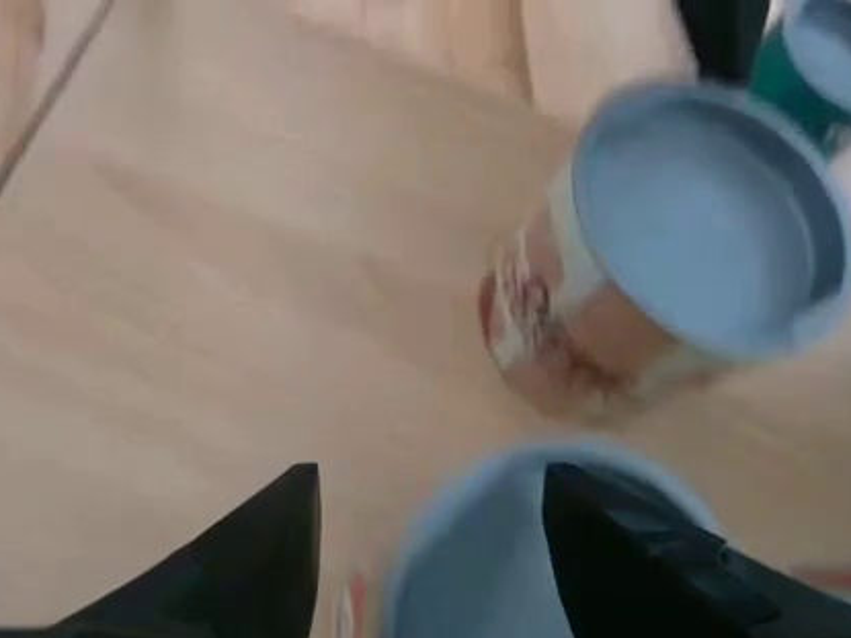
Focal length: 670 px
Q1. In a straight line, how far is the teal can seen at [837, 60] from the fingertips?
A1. 11.1 inches.

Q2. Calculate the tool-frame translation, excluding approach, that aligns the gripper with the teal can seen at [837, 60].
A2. 7.0 inches to the right / 3.2 inches up.

